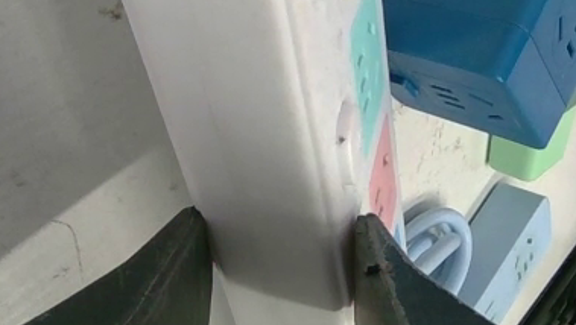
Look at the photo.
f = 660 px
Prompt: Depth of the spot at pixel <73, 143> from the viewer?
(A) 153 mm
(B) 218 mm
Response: A

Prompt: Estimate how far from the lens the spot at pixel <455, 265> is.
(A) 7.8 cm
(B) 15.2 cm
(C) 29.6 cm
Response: C

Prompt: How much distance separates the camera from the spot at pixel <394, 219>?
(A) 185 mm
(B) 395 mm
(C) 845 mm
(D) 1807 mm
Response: A

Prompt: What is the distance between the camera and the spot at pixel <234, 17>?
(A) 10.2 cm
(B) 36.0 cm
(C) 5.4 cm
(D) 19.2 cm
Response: A

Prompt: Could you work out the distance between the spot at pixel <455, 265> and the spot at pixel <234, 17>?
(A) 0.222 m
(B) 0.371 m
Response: A

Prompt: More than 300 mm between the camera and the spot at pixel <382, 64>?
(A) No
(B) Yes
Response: A

